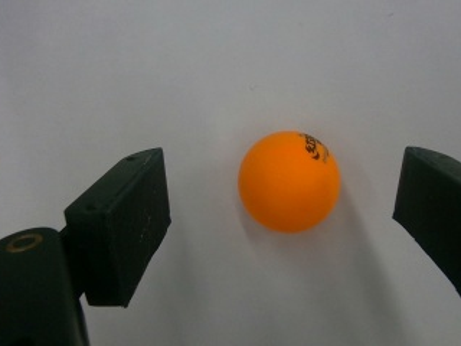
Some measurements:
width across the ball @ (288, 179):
3.8 cm.
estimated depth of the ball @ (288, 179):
10.9 cm.
